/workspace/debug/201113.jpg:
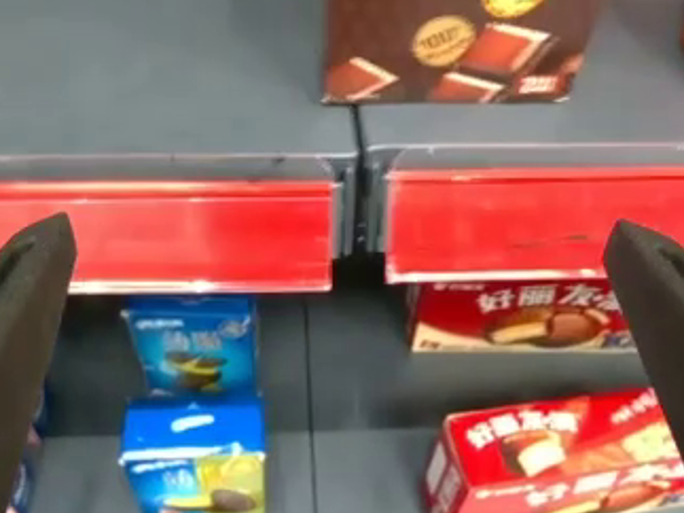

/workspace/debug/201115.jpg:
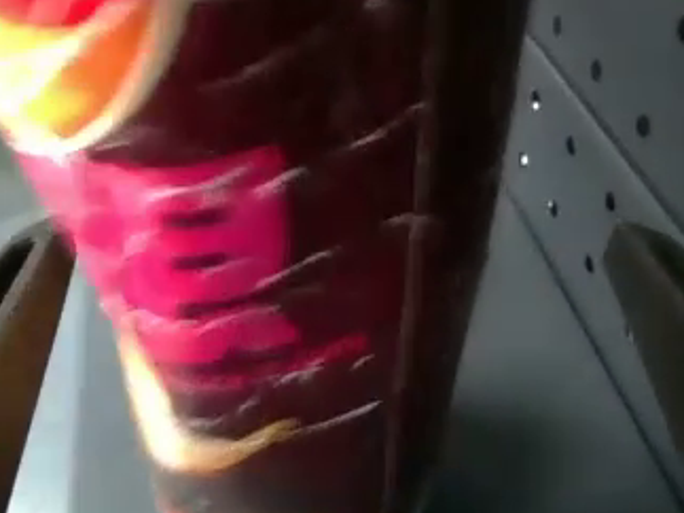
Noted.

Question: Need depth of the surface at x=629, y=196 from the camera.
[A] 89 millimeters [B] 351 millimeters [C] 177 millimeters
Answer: C

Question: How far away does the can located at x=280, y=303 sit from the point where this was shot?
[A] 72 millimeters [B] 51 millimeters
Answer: A

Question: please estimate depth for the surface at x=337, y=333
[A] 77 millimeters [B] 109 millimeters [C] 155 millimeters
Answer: A

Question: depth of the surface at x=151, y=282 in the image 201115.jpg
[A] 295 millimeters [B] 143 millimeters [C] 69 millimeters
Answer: C

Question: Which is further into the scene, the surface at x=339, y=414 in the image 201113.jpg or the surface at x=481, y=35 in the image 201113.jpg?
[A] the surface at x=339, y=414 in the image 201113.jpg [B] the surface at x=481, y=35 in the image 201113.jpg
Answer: A

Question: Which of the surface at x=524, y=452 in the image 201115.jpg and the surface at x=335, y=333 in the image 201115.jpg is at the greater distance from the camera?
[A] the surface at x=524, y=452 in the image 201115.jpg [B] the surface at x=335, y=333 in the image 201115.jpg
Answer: A

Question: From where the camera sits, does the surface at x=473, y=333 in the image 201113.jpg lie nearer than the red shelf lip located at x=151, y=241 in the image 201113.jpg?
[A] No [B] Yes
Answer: A

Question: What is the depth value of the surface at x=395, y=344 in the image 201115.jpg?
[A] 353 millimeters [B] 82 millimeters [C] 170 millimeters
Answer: B

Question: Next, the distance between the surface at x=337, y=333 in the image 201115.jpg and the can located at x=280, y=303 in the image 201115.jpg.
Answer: 9 millimeters

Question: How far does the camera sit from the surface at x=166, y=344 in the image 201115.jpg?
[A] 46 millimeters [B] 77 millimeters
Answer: B

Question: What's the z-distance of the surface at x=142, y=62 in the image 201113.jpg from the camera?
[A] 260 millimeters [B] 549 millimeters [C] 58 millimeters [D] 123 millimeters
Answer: A

